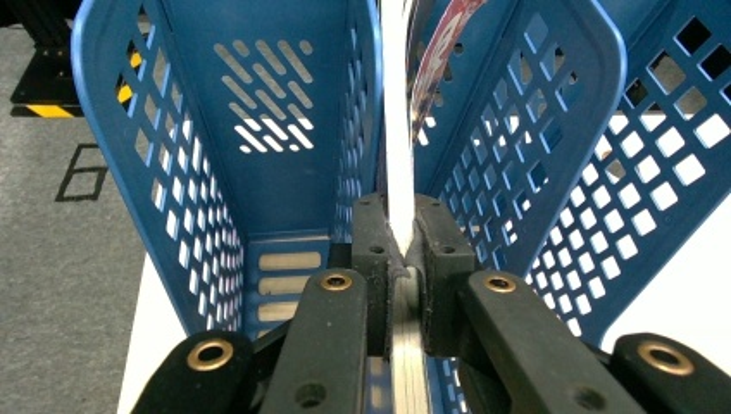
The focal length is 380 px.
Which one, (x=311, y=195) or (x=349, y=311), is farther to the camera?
(x=311, y=195)

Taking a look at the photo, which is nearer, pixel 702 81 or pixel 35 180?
pixel 702 81

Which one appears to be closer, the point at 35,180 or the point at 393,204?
the point at 393,204

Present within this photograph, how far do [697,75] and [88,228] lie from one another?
1.24 meters

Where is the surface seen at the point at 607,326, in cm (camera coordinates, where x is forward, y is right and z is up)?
(24.1, 15.7, -7.8)

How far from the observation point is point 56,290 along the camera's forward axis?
923 mm

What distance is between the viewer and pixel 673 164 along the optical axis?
0.19 metres

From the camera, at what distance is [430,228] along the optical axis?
92mm

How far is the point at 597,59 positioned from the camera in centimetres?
13.3

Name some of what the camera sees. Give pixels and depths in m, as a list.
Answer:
- rack [285,130]: 0.244 m
- magazine [397,130]: 0.106 m

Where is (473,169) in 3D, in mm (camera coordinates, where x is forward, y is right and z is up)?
(241, 69, 24)

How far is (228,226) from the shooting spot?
279 millimetres

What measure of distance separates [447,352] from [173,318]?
0.31 meters

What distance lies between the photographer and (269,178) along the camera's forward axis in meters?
0.29

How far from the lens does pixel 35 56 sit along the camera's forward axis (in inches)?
49.60

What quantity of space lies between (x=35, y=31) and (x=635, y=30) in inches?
60.67

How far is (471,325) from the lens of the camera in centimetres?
7.4

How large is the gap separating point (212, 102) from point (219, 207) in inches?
2.85
